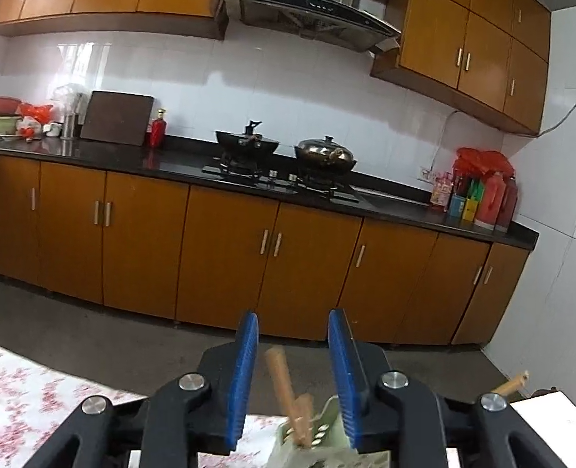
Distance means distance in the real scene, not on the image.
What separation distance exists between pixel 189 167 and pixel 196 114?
0.498 metres

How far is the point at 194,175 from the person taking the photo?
1.277 meters

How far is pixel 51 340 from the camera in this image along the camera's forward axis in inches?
43.58

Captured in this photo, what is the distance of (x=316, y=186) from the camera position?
4.955 feet

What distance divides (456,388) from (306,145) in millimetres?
1473

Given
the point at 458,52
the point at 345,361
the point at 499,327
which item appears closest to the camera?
the point at 345,361

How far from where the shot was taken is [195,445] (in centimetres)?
6.5

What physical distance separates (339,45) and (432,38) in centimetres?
54.8

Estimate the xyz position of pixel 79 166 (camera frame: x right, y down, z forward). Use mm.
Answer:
(-889, -288, 1176)

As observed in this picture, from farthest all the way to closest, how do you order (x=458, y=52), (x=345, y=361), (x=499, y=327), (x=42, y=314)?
(x=499, y=327) → (x=458, y=52) → (x=42, y=314) → (x=345, y=361)

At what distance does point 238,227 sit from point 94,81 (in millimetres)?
1310

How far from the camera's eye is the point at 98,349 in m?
1.177

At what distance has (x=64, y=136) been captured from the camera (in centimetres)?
152.7

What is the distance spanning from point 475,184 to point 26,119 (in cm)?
278.6

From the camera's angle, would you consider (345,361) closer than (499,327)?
Yes

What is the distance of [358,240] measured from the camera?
4.694 feet

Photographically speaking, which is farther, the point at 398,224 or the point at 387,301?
the point at 387,301

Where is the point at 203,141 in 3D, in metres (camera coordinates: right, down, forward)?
(-0.469, -0.514, 1.740)

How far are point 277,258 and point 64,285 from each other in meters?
1.070

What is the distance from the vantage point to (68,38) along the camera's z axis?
143.4cm

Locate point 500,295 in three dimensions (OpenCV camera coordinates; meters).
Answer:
(1.274, 0.367, 1.646)

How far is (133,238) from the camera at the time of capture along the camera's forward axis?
1.306m
